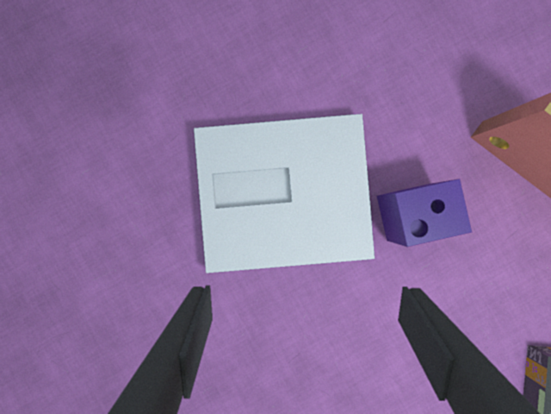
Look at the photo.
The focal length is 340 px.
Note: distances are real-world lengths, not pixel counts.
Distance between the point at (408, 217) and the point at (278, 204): 0.13 meters
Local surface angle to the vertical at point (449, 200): 90 degrees
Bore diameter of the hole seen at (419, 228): 0.02 meters
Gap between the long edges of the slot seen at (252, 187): 0.04 meters
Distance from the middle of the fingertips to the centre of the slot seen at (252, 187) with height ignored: 0.07 meters
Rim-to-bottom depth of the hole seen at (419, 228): 0.01 meters
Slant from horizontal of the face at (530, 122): 90 degrees
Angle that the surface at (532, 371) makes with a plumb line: 0 degrees
